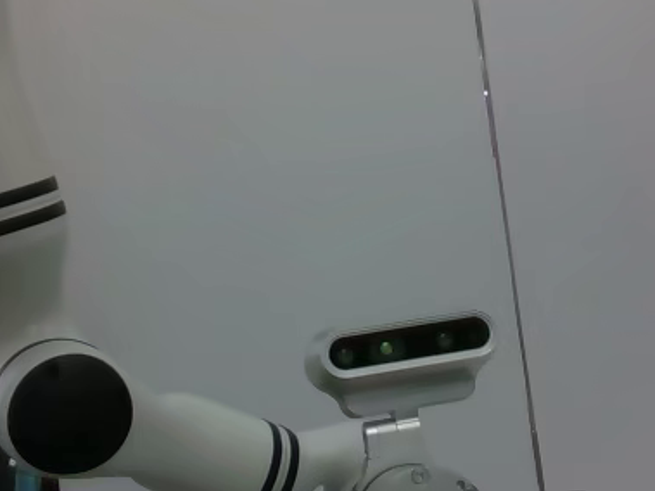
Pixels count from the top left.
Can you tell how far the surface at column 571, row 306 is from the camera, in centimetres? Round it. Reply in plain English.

The depth of the surface at column 571, row 306 is 87 cm.

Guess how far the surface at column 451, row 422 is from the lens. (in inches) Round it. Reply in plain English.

Relative to the camera, the surface at column 451, row 422 sits at a depth of 34 in.

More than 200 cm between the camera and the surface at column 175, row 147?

no

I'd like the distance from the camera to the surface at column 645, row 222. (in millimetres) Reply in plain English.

The surface at column 645, row 222 is at a depth of 874 mm.

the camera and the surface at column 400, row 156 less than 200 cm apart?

yes

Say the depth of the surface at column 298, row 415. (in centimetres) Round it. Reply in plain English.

The distance between the lens and the surface at column 298, row 415 is 87 cm.

